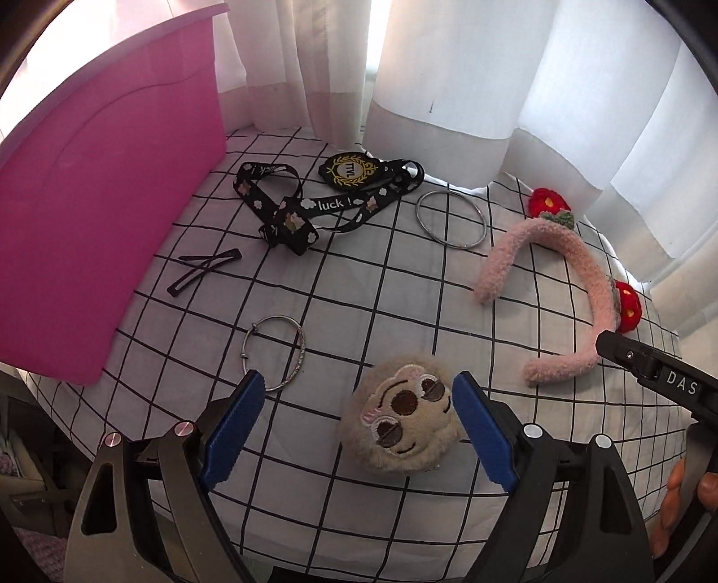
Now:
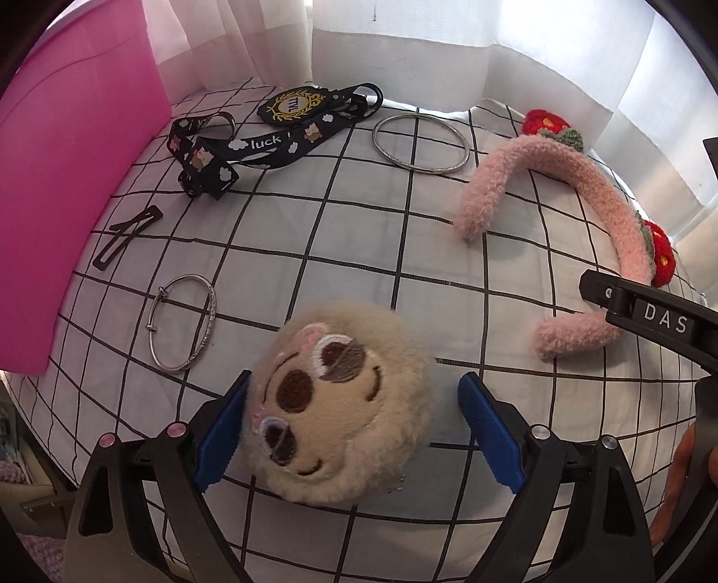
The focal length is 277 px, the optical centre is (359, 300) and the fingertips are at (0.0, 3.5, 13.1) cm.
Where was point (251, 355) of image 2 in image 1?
[337, 380]
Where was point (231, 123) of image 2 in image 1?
[297, 179]
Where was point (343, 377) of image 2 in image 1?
[433, 398]
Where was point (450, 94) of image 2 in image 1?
[476, 176]
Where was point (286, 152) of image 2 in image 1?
[355, 222]
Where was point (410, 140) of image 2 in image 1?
[444, 216]
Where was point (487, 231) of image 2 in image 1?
[497, 297]
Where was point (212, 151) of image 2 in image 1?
[302, 216]
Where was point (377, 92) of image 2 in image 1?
[419, 168]
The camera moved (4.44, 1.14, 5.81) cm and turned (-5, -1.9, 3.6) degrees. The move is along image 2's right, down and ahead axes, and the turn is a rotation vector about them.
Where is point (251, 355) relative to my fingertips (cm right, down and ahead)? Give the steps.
Same point in image 1: (337, 380)
Lens distortion: small
Without the rotation = (337, 380) rotated by (5, 1.9, -3.6) degrees = (351, 355)
Disparity in x = 351 - 251 = 100 px
Pixels from centre = 351 - 359 = -8 px
Depth = (focal length × move right - pixels from centre × move ahead) / disparity = (277 × 4.44 - (-8) × 5.81) / 100 = (1229.88 - (-46.48)) / 100 = 1276.36 / 100 = 12.8 cm
Right of the camera ≈ -5.4 cm
Down from the camera ≈ 2.7 cm
Offset = (right, down, depth) - fingertips = (-5.4, 2.7, 12.8) - (0.0, 3.5, 13.1) = (-5.4, -0.8, -0.3) cm
Would the fingertips close on that exact spot? no
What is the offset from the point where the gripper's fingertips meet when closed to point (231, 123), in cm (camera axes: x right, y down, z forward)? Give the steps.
Same point in image 1: (297, 179)
Lens distortion: too large to triangulate
Estimated depth ≈ 16.7 cm
Right of the camera ≈ -10.0 cm
Down from the camera ≈ -13.9 cm
Offset = (right, down, depth) - fingertips = (-10.0, -13.9, 16.7) - (0.0, 3.5, 13.1) = (-10.0, -17.4, 3.6) cm
Would the fingertips close on that exact spot? no
